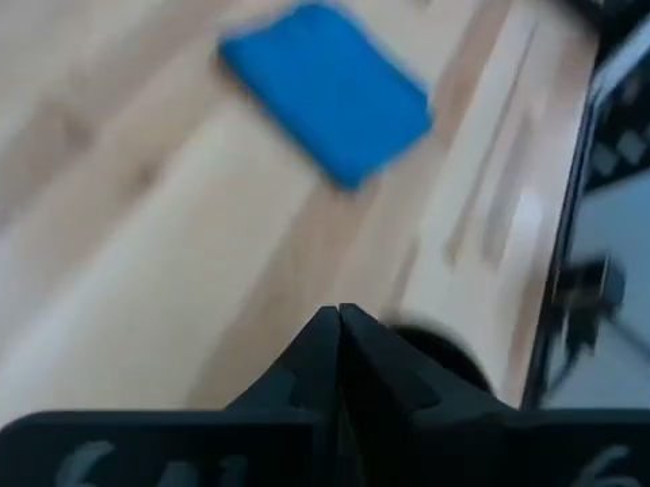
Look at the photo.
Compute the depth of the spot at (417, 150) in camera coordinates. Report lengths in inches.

15.7

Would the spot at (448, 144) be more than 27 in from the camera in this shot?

no

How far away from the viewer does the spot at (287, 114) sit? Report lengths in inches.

12.8

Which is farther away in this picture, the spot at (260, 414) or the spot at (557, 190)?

spot at (557, 190)

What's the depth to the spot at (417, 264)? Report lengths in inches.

14.1

